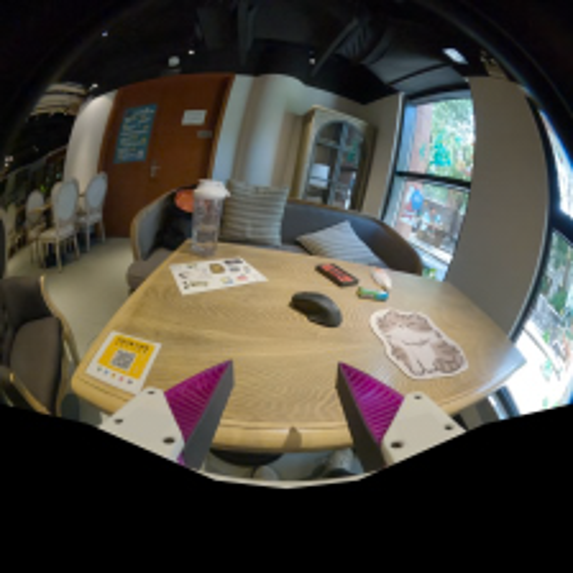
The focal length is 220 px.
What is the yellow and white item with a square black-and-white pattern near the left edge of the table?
It is a card or sign with a QR code on it.
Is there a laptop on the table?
No, there isn't.
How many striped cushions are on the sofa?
Two
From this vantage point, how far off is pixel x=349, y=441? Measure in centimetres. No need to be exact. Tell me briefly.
22 centimetres or so.
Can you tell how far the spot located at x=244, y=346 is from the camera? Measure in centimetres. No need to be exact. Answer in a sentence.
I'd estimate 35 centimetres.
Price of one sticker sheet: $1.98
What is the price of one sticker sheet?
$1.98
